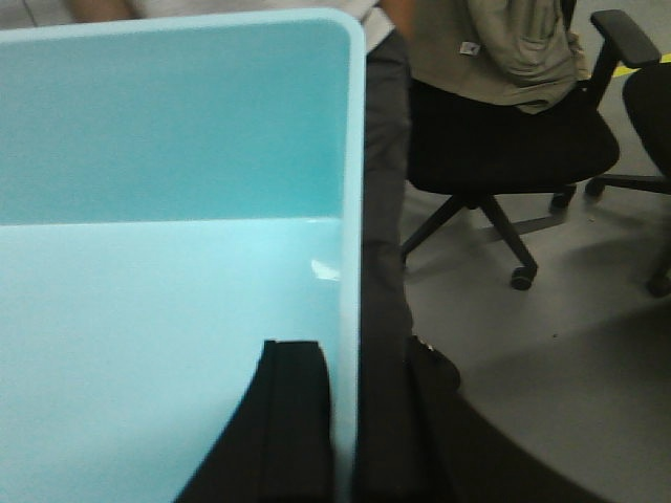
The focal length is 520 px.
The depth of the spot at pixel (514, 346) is 129.1 centimeters.
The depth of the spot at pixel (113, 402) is 21.7 centimeters.
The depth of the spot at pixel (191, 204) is 24.9 centimeters.
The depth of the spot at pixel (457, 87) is 118.0 centimeters.
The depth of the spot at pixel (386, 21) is 81.4 centimeters.
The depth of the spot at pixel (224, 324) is 23.6 centimeters.
